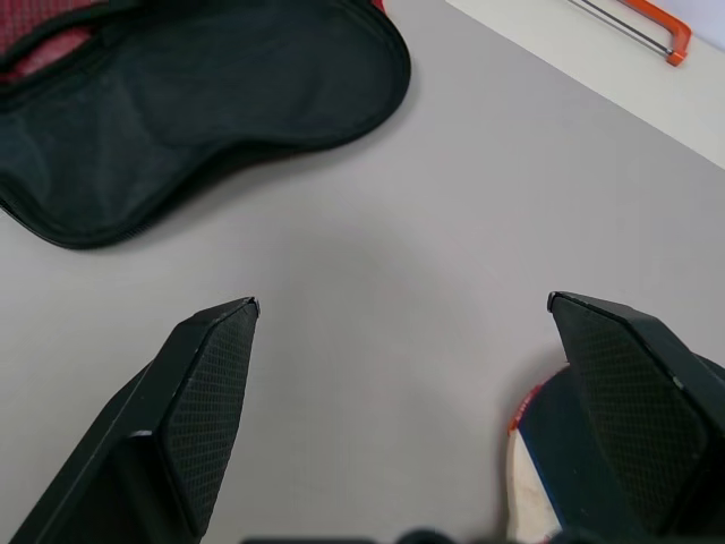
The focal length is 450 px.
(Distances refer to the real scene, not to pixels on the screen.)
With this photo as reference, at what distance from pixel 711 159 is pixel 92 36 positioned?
443mm

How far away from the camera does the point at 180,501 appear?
6.5cm

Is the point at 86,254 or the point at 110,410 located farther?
the point at 86,254

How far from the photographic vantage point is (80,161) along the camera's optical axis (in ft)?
0.722

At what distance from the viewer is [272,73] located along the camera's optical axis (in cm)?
27.4

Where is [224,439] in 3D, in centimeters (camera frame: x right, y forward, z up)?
(-2.4, 8.2, -3.1)

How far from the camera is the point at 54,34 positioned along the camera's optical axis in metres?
0.249

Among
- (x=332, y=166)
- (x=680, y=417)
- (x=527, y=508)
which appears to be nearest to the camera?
(x=680, y=417)

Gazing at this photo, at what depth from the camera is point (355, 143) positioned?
26.8cm

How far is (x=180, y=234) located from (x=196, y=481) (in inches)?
6.56

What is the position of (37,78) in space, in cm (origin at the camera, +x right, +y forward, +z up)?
(-17.1, 23.7, 10.4)

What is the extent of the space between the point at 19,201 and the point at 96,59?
0.100 metres

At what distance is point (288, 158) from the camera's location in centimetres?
25.0

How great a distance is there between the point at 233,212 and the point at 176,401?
6.85 inches

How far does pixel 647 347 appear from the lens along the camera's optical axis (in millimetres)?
70

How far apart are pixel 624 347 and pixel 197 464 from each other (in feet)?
0.237

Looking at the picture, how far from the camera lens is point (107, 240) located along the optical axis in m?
0.205

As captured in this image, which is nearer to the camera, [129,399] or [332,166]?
[129,399]

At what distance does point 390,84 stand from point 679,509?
0.922ft

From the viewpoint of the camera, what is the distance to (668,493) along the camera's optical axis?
6.5 centimetres

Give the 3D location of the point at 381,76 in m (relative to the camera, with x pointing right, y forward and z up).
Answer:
(0.016, 0.295, 0.130)

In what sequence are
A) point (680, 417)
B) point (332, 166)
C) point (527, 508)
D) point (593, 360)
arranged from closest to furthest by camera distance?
point (680, 417) < point (593, 360) < point (527, 508) < point (332, 166)

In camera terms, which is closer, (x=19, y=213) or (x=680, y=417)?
(x=680, y=417)
